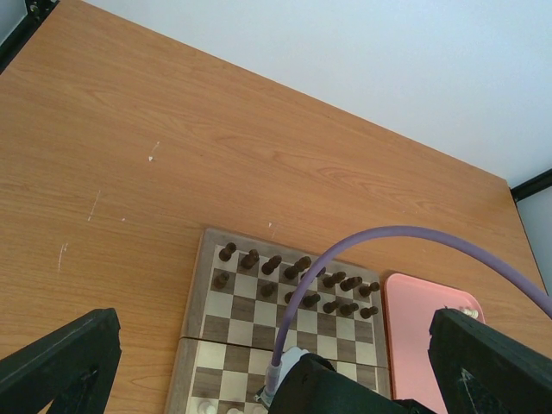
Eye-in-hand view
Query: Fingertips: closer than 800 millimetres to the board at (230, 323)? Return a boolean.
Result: true
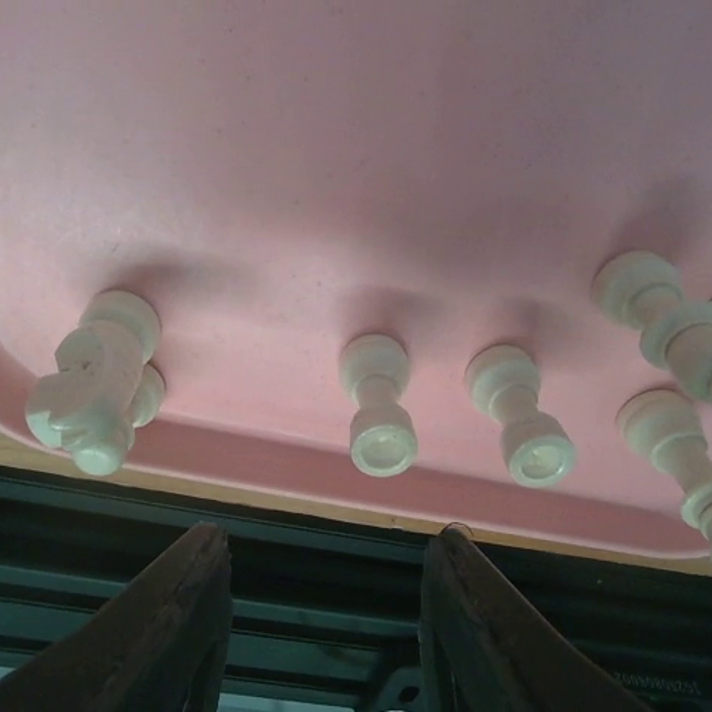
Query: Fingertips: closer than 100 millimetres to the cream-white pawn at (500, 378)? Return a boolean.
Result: true
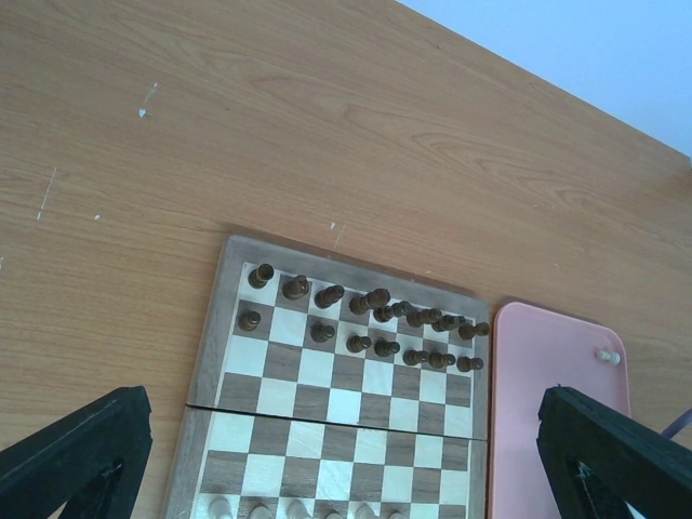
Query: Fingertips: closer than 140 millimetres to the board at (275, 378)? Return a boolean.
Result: false
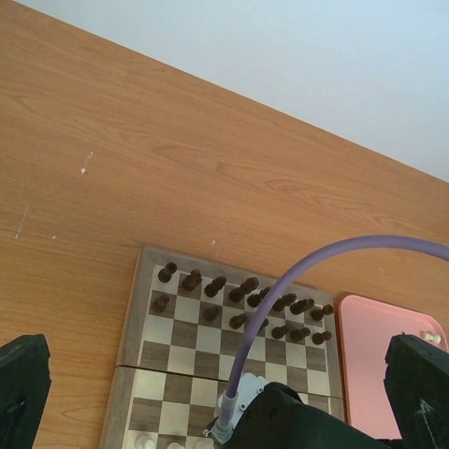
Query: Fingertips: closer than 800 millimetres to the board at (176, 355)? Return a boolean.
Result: true
